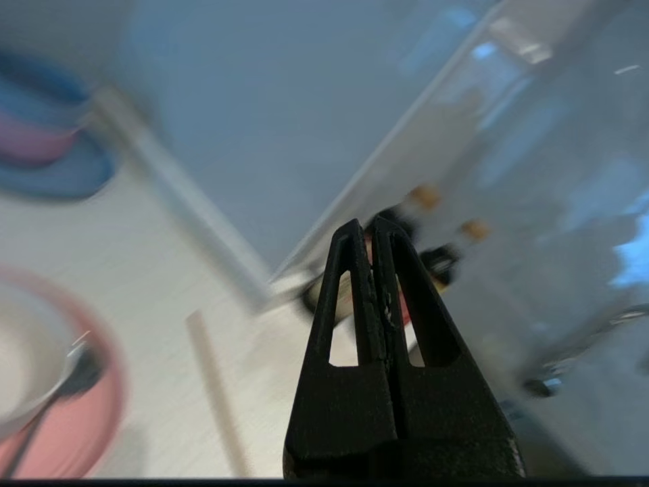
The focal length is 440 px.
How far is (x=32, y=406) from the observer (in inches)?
10.85

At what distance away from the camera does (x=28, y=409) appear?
27.4 cm

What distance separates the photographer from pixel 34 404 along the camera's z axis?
0.906ft

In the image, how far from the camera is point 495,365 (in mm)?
951
